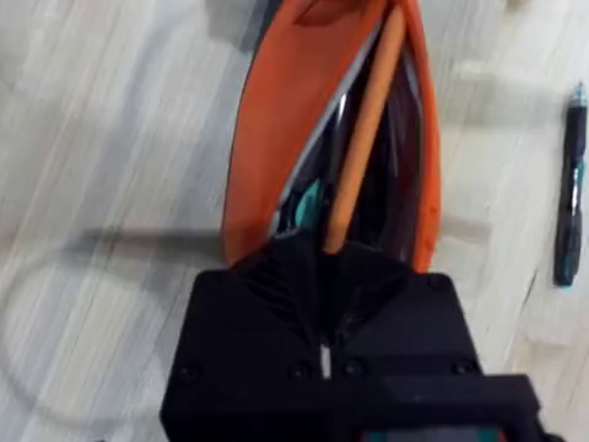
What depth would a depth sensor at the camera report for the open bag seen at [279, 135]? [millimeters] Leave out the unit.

209

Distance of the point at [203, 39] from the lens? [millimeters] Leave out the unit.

269

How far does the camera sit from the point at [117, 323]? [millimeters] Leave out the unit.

268

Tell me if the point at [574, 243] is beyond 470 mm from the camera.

No

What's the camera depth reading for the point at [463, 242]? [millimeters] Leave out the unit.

303

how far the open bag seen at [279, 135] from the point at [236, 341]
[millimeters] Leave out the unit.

114

